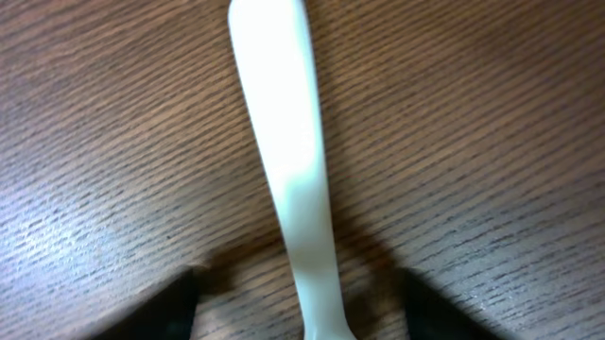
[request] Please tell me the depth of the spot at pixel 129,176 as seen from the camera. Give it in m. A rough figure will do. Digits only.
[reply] 0.10
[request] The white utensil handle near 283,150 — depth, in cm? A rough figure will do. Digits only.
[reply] 9
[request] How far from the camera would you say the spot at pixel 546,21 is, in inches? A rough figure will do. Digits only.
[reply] 4
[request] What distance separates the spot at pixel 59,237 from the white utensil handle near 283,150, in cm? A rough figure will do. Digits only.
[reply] 8
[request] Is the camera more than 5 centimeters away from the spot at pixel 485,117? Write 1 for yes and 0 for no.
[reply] 1
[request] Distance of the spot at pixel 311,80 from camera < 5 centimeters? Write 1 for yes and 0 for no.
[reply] 0
